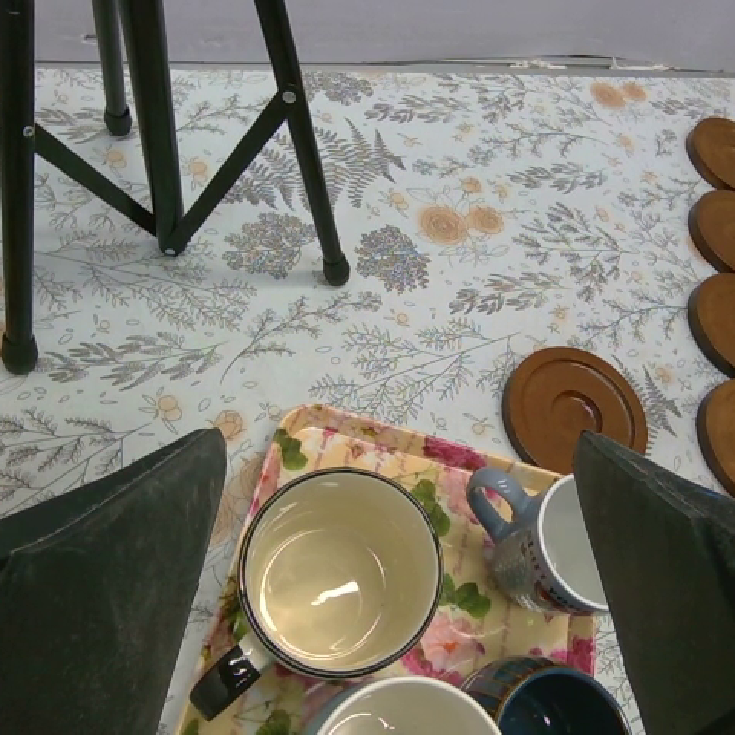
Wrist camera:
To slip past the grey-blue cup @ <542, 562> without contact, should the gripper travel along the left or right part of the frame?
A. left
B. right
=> A.
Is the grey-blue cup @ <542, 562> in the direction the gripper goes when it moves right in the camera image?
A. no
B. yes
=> B.
